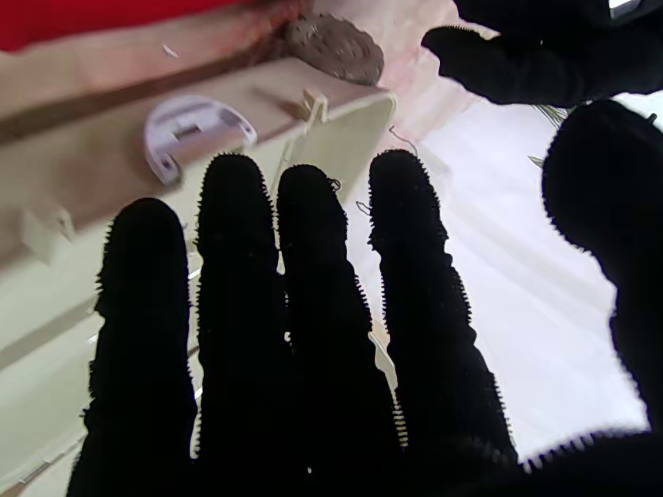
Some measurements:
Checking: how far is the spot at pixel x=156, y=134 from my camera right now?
The distance between the lens and the spot at pixel x=156, y=134 is 0.148 m.
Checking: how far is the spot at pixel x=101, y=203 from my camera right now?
The distance between the lens and the spot at pixel x=101, y=203 is 0.140 m.
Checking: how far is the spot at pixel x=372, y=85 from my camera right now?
The distance between the lens and the spot at pixel x=372, y=85 is 0.241 m.
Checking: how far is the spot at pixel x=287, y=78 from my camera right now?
The distance between the lens and the spot at pixel x=287, y=78 is 0.215 m.
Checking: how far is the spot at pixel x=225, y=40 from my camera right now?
The distance between the lens and the spot at pixel x=225, y=40 is 0.211 m.
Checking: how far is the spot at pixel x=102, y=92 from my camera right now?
The distance between the lens and the spot at pixel x=102, y=92 is 0.181 m.
